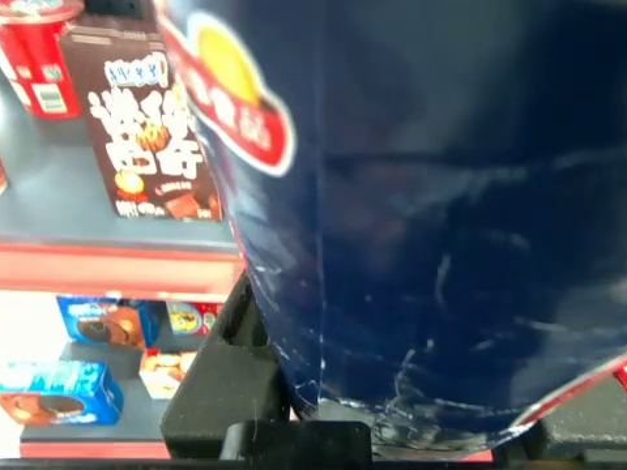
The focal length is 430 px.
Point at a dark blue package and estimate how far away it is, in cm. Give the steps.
Position in the image: (106, 320)
Edge pixels: (63, 318), (156, 325)
Size in pixels = √((156 - 63)² + (325 - 318)²) = 93 px
True size ≈ 14.2 cm
Depth = focal length × true size / size in pixels = 430 × 14.2 / 93 = 65.7 cm
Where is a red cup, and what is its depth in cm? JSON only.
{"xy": [20, 25], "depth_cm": 38.9}
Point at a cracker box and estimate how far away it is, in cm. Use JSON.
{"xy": [63, 392], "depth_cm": 55.2}
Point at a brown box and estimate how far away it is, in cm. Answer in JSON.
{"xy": [129, 92], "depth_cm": 28.5}
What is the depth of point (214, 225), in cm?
36.3
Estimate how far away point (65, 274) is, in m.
0.336
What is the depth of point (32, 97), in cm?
43.0
